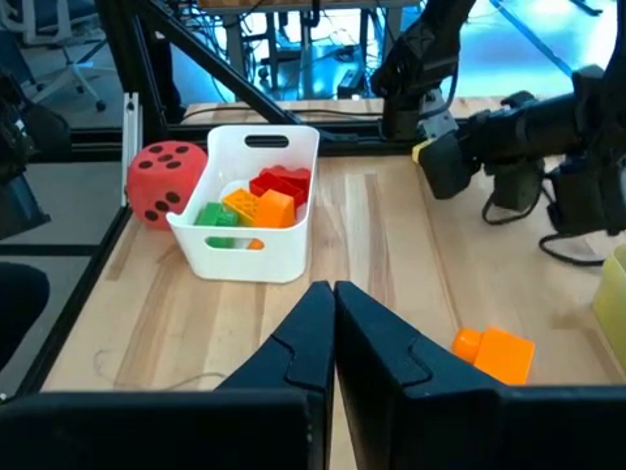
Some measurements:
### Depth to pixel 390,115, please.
58.8 cm

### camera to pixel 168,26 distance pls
51.0 cm

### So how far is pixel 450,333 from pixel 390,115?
32.2 cm

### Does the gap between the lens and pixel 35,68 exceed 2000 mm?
Yes

